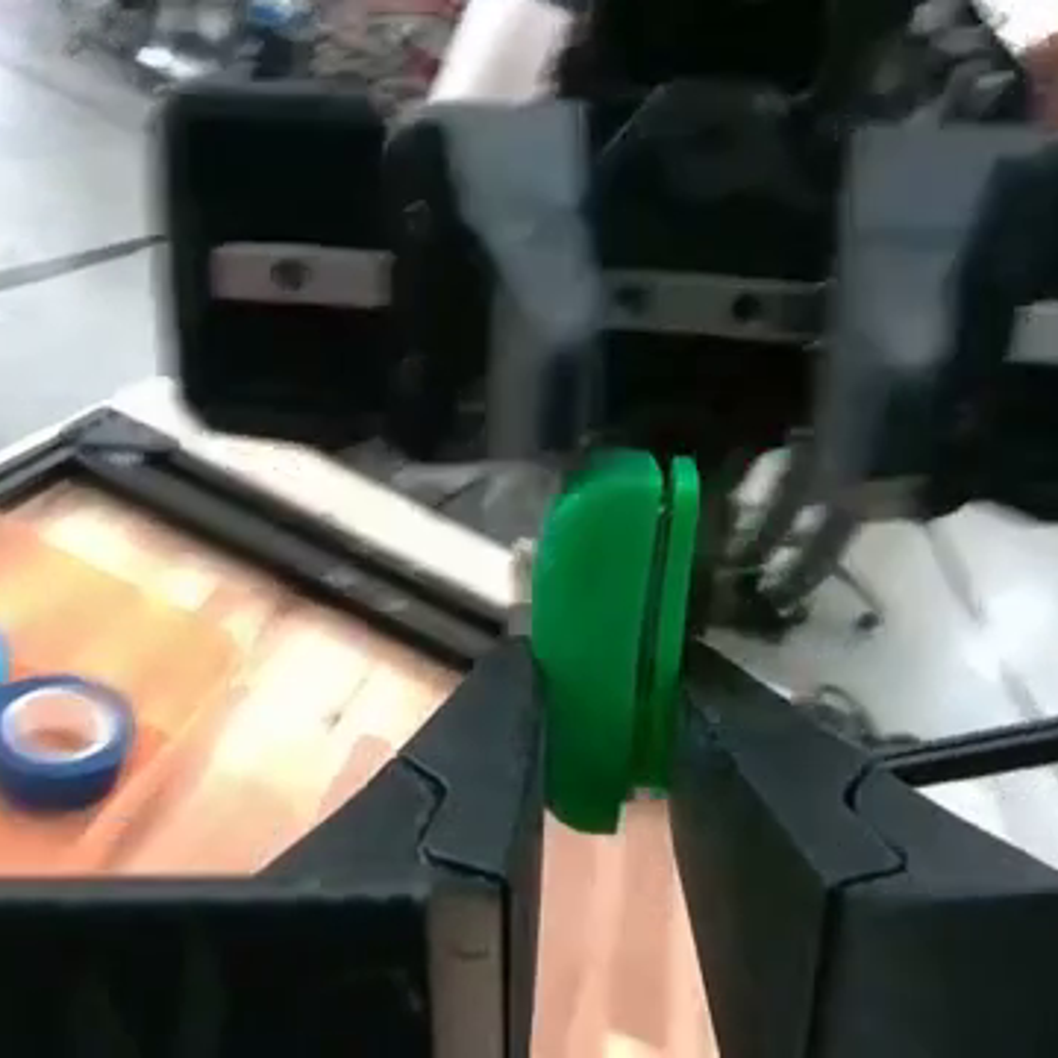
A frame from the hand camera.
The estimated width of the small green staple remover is 1.5 cm.
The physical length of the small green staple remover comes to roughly 4.0 cm.
